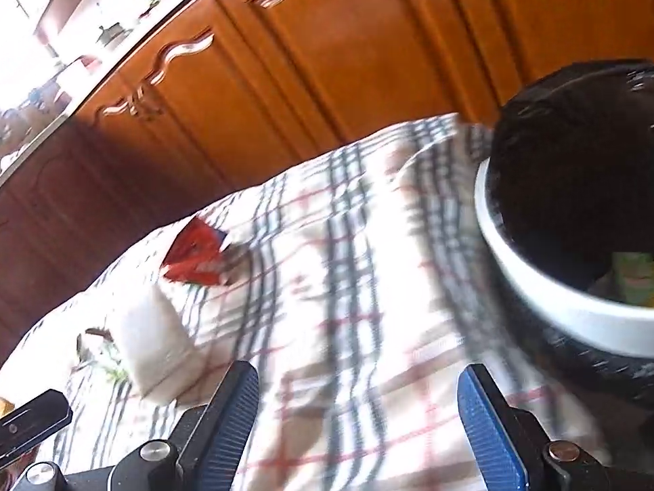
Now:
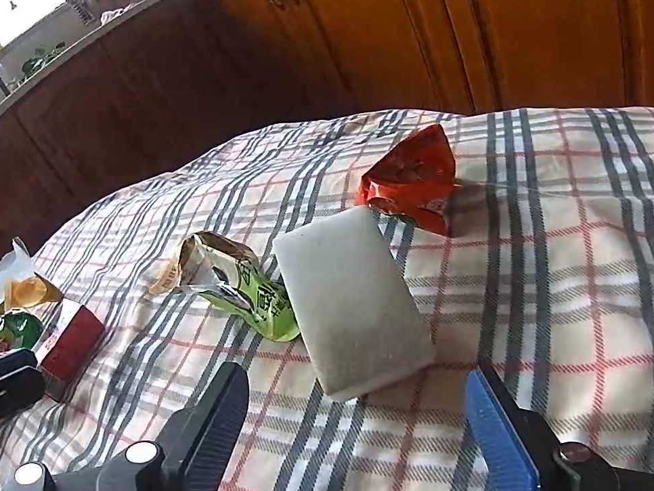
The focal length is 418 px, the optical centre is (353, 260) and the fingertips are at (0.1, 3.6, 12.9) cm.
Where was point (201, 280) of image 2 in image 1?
[89, 359]
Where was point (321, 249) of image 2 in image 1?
[131, 315]
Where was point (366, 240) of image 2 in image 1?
[152, 302]
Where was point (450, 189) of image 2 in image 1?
[219, 254]
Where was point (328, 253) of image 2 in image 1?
[134, 317]
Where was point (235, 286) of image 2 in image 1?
[108, 355]
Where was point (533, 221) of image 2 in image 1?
[271, 258]
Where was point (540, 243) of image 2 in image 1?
[274, 271]
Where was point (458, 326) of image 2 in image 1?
[223, 342]
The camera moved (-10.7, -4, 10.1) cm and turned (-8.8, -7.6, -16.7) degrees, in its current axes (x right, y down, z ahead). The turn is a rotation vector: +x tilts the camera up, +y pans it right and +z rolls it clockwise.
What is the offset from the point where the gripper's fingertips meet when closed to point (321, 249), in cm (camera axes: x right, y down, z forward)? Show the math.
Same point in image 1: (131, 315)
Lens distortion: too large to triangulate
Estimated depth: about 18.8 cm
Right of the camera = (x - centre x) * depth / focal length = (321 - 353) * 18.8 / 418 = -1.4 cm
Down from the camera = (y - centre y) * depth / focal length = (249 - 260) * 18.8 / 418 = -0.5 cm
From the fingertips = (right, down, depth) - fingertips = (-1.4, -0.5, 18.8) - (0.1, 3.6, 12.9) = (-1.5, -4.1, 5.9) cm
Between the fingers? no
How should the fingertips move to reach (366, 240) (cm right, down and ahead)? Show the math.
Same point in image 1: (152, 302)
Lens distortion: too large to triangulate
Estimated depth: about 18.5 cm
Right of the camera = (x - centre x) * depth / focal length = (366 - 353) * 18.5 / 418 = 0.6 cm
Down from the camera = (y - centre y) * depth / focal length = (240 - 260) * 18.5 / 418 = -0.9 cm
From the fingertips = (right, down, depth) - fingertips = (0.6, -0.9, 18.5) - (0.1, 3.6, 12.9) = (0.5, -4.5, 5.6) cm
Between the fingers? no
